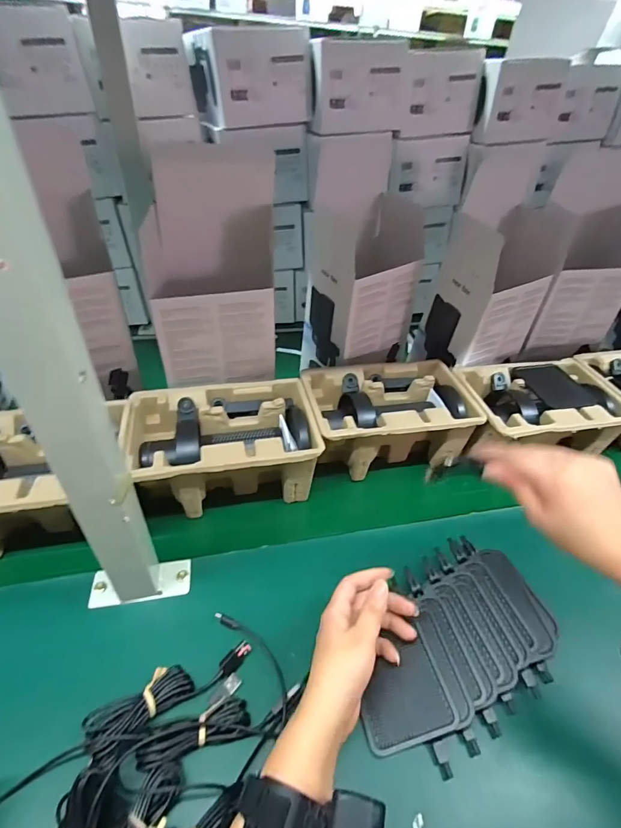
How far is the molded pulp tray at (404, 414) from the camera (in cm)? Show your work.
Opposite edges: (314, 416), (486, 417)
True size ≈ 25.2 cm
Size in the image = √((486 - 314)² + (417 - 416)²) = 172 px
Focal length ≈ 410 px
Distance from the camera = focal length · true size / size in the image = 410 · 25.2 / 172 = 60.1 cm
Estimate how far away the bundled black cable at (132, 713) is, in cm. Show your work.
Opposite edges: (84, 741), (189, 674)
True size ≈ 10.7 cm
Size in the image = √((189 - 84)² + (741 - 674)²) = 125 px
Distance from the camera = focal length · true size / size in the image = 410 · 10.7 / 125 = 35.1 cm
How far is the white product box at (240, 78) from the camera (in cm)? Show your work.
Opposite edges: (191, 78), (311, 78)
True size ≈ 19.2 cm
Size in the image = 311 - 191 = 120 px
Distance from the camera = focal length · true size / size in the image = 410 · 19.2 / 120 = 65.6 cm
